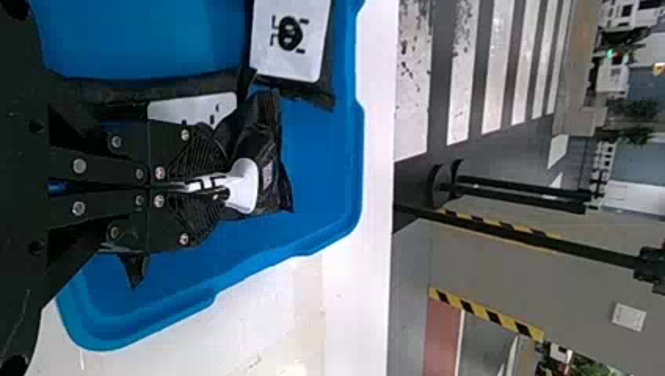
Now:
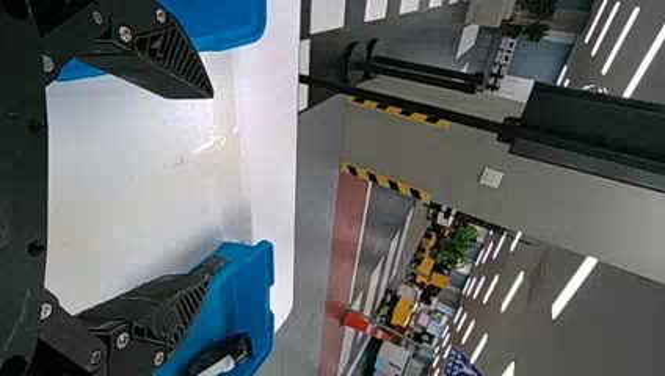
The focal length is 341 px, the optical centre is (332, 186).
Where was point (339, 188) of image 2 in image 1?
[428, 316]
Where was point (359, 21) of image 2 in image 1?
[442, 145]
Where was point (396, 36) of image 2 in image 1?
[480, 154]
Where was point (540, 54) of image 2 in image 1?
[647, 155]
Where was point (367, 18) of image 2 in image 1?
[450, 141]
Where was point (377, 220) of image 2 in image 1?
[474, 351]
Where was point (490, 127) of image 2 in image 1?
[621, 261]
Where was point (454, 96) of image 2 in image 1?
[558, 218]
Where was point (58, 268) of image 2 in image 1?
out of view
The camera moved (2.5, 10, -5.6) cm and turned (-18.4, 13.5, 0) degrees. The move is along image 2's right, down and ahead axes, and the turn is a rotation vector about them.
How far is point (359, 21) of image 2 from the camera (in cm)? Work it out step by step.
In image 1: (442, 145)
Lens distortion: small
Corrected for the turn = (442, 145) rotated by (18.4, -13.5, 0) degrees = (364, 30)
Parallax in y = 30 - 21 = 9 px, too small to triangulate
Depth by eye ≈ 238.3 cm
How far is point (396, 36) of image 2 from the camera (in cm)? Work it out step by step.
In image 1: (480, 154)
Lens distortion: small
Corrected for the turn = (480, 154) rotated by (18.4, -13.5, 0) degrees = (399, 42)
Parallax in y = 42 - 36 = 6 px, too small to triangulate
Depth by eye ≈ 310.3 cm
